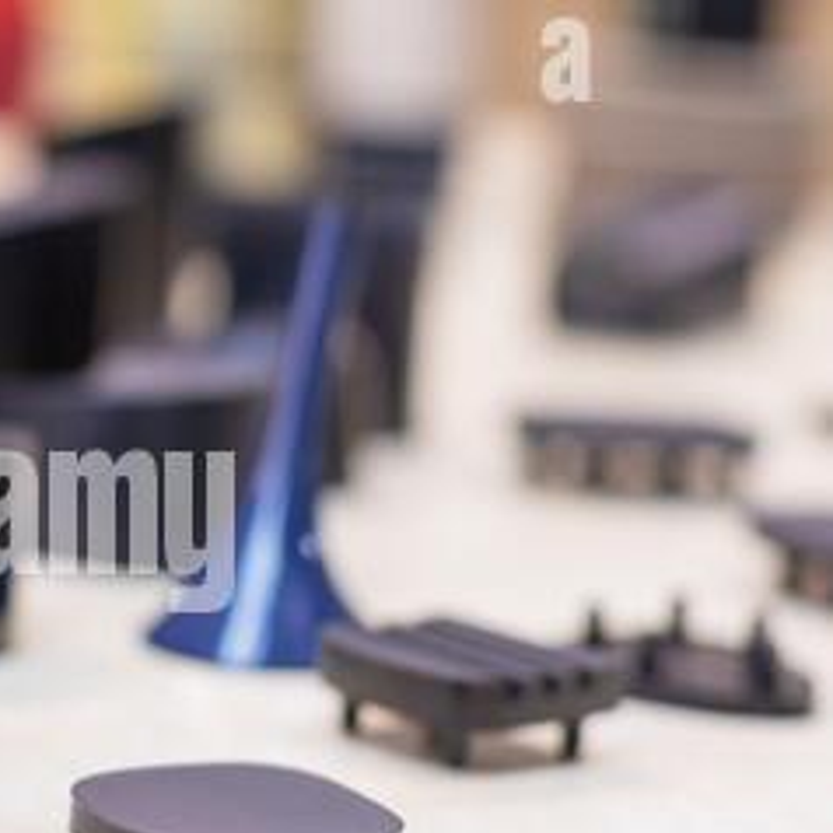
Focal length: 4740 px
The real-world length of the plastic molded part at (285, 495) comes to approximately 0.07 m.
